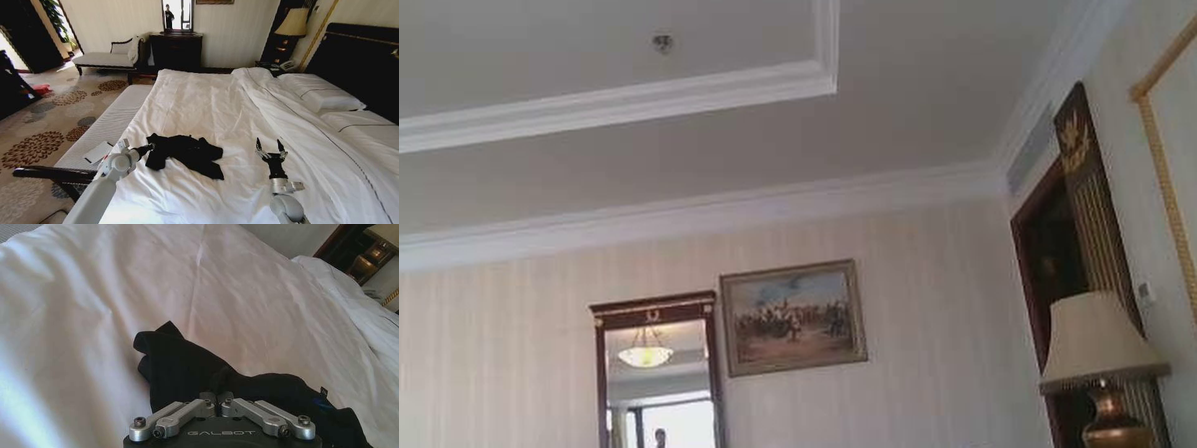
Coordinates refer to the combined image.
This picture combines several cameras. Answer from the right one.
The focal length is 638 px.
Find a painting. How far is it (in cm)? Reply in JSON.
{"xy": [791, 316], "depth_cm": 366.6}
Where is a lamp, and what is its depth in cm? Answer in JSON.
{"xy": [1105, 369], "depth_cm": 208.3}
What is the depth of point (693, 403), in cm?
356.1
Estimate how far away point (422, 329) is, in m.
3.81
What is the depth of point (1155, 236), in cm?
219.4
